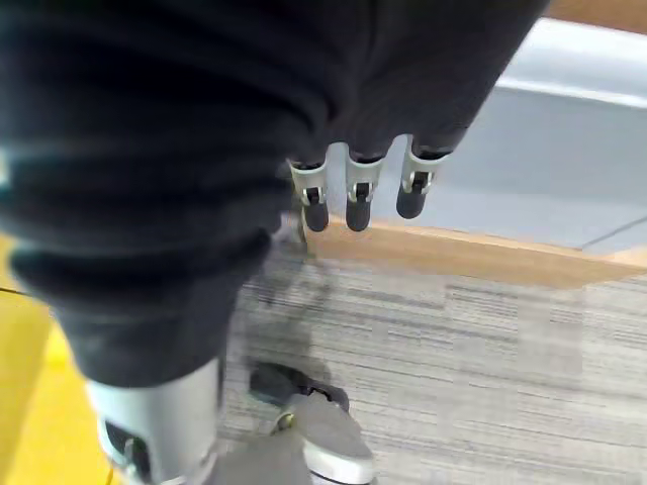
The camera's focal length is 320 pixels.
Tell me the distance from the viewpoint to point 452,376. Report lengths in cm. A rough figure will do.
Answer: 57
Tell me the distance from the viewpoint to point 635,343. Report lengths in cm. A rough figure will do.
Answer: 58
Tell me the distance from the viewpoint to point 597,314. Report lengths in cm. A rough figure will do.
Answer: 59
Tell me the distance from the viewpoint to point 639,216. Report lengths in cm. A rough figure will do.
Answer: 32
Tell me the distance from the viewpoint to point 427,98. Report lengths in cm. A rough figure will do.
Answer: 9
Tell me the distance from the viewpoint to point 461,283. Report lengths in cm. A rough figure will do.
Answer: 62
